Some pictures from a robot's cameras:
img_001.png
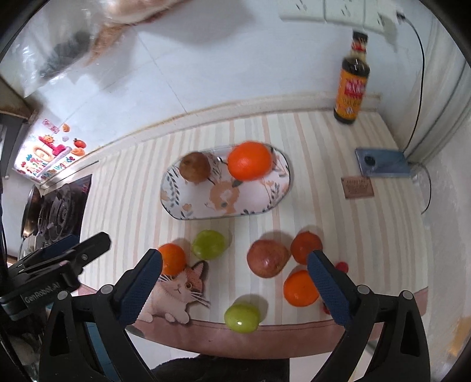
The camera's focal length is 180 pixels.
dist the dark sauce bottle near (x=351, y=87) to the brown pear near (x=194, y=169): 37.2 cm.
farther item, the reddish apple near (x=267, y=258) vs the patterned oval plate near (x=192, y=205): The patterned oval plate.
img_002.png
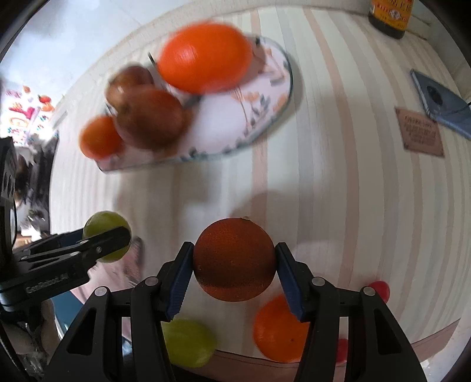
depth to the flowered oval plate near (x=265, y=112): 13.3 cm.
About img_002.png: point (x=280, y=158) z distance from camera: 14.7 cm.
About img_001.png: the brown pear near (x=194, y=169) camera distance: 34.3 cm.
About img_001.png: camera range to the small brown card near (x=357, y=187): 31.3 cm.
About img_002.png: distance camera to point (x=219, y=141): 14.6 cm.
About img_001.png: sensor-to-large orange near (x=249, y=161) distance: 30.6 cm.
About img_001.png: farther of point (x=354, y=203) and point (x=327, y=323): Point (x=354, y=203).
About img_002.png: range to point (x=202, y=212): 16.7 cm.
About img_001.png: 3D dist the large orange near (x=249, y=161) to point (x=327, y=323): 32.9 cm.
